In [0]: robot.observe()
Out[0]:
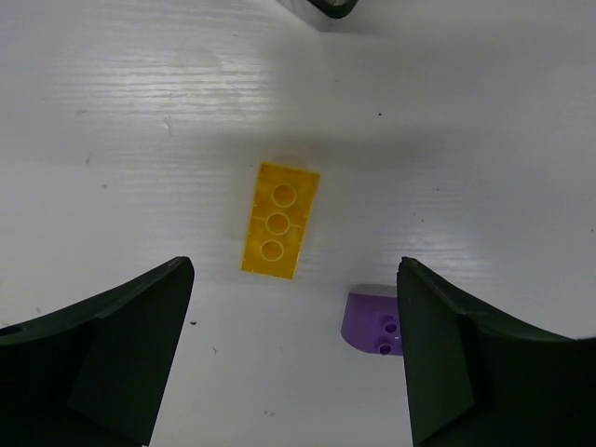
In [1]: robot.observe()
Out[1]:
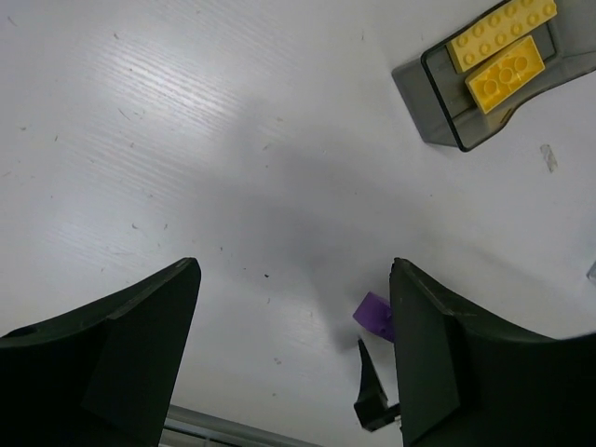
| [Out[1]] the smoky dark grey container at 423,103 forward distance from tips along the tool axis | 175 mm. |
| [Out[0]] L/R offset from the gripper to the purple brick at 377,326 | Right: 54 mm. |
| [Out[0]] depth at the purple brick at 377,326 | 222 mm. |
